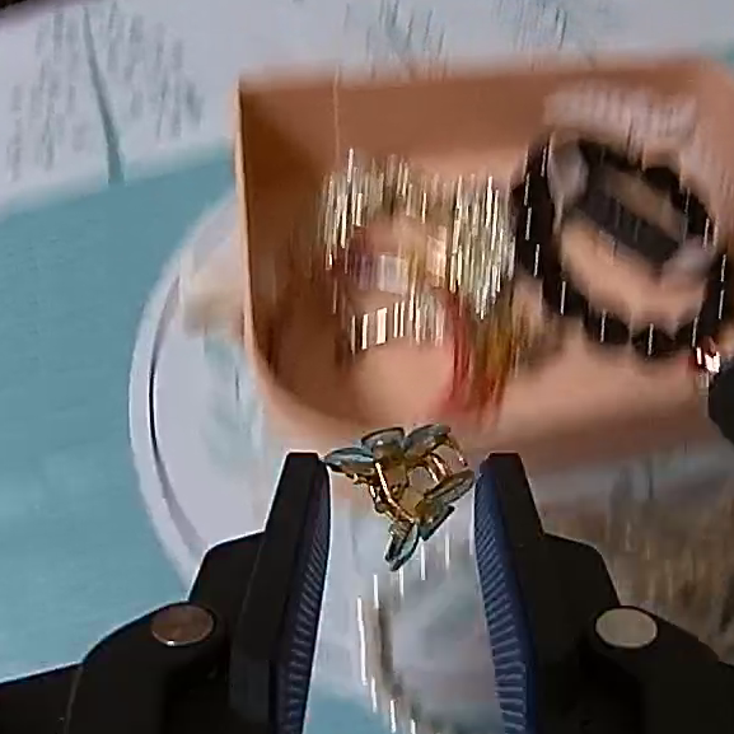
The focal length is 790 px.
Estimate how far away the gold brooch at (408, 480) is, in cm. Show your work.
Physical span ≈ 2.0 cm
Edges: (377, 431), (439, 529)
Span in the image = sqrt((439 - 377)^2 + (529 - 431)^2) = 116 px
Distance from the camera = focal length * physical span / span in the image = 790 * 2.0 / 116 = 13.6 cm
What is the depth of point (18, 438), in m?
0.22
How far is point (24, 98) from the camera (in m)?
0.31
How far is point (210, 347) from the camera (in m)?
0.24
